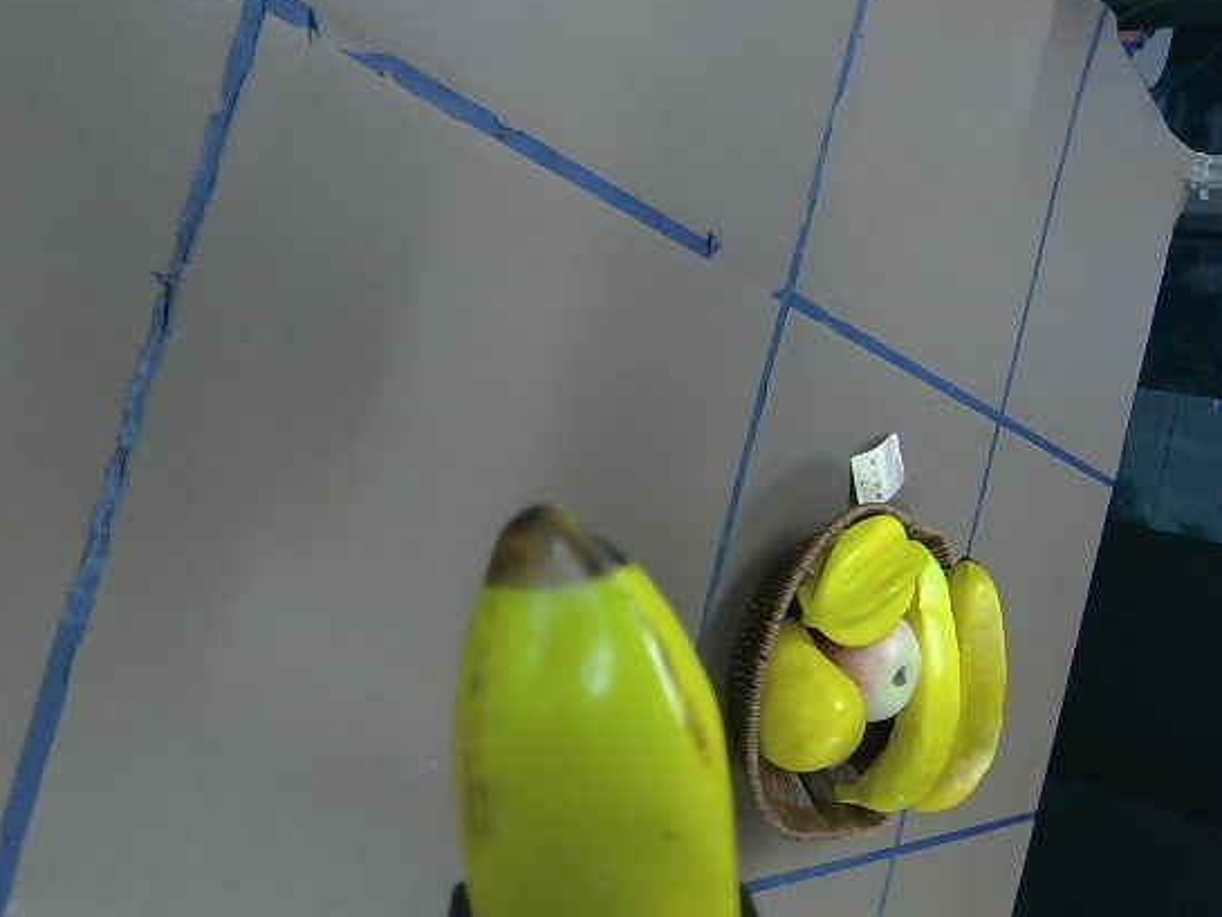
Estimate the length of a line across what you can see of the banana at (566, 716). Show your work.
Actual size ≈ 3.2 cm
Opposite edges: (455, 725), (717, 705)
Size in the image = √((717 - 455)² + (725 - 705)²) = 263 px
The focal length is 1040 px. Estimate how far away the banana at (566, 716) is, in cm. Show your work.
Distance = focal length × actual size / size in the image = 1040 × 3.2 / 263 = 12.7 cm
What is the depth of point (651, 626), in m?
0.12
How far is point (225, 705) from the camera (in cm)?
41.0
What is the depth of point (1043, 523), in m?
1.07
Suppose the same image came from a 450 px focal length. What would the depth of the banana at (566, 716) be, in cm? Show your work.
Distance = focal length × actual size / size in the image = 450 × 3.2 / 263 = 5.5 cm
